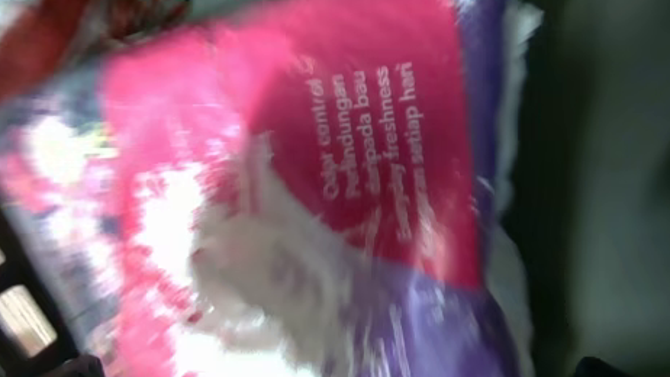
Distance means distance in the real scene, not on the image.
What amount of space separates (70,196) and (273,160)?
0.051 meters

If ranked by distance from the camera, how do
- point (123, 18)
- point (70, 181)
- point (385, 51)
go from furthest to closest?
point (123, 18) → point (70, 181) → point (385, 51)

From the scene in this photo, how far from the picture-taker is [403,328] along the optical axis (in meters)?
0.097

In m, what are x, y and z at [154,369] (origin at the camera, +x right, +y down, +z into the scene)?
(-0.046, 0.046, 0.117)

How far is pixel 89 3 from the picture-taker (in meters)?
0.117

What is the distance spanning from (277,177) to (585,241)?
10.2cm

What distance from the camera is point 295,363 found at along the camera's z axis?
0.102 meters

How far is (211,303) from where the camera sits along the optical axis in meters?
0.103

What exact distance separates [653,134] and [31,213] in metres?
0.163

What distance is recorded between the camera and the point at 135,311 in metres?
0.112

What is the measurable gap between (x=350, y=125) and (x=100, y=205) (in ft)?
0.196

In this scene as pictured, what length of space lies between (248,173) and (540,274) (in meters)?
0.103

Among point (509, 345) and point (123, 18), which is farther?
point (123, 18)

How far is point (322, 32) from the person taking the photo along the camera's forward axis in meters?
0.084

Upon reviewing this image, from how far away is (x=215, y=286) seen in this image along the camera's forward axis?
0.330 feet

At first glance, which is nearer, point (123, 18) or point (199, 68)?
point (199, 68)

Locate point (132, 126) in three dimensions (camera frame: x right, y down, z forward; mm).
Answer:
(-42, -13, 98)

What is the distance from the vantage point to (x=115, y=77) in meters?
0.099

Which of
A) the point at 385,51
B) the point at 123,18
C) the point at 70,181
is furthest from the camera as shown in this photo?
the point at 123,18

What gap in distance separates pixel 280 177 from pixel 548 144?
86 millimetres

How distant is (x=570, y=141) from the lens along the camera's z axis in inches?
5.32

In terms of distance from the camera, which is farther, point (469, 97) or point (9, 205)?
point (9, 205)

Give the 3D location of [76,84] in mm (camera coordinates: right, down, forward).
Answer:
(-56, -22, 103)
